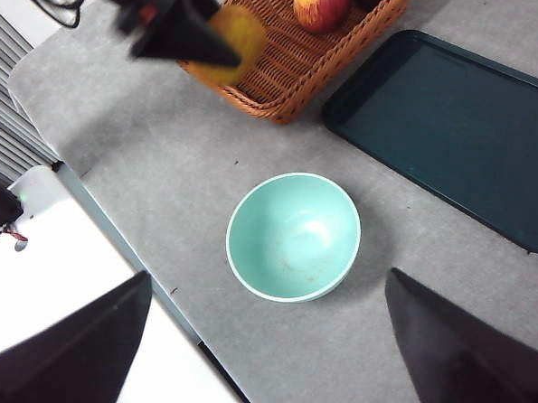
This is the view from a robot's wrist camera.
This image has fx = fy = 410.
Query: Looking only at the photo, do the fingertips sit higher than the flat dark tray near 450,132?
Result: no
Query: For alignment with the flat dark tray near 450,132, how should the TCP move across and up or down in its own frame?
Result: right: 18.4 centimeters, then down: 2.8 centimeters
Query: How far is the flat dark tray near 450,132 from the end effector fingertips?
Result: 35.3 centimeters
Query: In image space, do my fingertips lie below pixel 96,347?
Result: no
